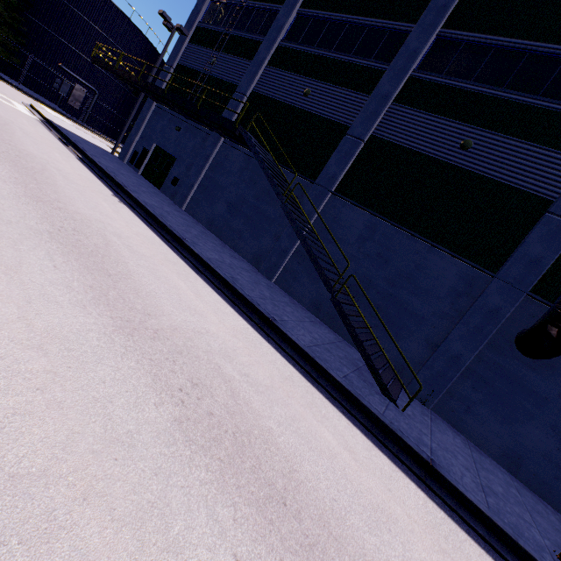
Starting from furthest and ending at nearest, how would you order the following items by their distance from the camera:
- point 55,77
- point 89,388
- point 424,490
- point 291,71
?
point 55,77
point 291,71
point 424,490
point 89,388

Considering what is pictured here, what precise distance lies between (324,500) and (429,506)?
274 cm

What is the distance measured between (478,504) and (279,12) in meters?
22.1

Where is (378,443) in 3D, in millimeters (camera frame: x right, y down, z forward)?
(2099, 3492, 6023)

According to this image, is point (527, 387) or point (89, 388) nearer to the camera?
point (89, 388)

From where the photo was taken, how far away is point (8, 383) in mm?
2719

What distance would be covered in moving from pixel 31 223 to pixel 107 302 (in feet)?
8.85

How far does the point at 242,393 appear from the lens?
4773 millimetres

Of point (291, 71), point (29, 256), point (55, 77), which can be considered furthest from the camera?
point (55, 77)

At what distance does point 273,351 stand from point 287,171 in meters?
10.1

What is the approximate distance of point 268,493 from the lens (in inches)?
131

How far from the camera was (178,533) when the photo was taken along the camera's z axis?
8.02ft

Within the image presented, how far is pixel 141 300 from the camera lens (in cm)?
553

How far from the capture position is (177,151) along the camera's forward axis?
18.3 m

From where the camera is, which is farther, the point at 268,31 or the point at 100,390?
the point at 268,31

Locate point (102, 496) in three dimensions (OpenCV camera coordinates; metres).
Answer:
(-1.50, 1.82, 2.36)

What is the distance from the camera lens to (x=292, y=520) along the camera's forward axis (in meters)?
3.20

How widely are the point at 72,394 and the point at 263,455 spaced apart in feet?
8.01

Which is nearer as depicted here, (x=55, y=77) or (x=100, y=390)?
(x=100, y=390)

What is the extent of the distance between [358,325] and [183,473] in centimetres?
760

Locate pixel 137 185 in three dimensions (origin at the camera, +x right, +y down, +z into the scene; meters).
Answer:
(-7.85, -5.21, 15.36)

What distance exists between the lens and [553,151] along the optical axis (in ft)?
30.3

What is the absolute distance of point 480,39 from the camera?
10.7 m
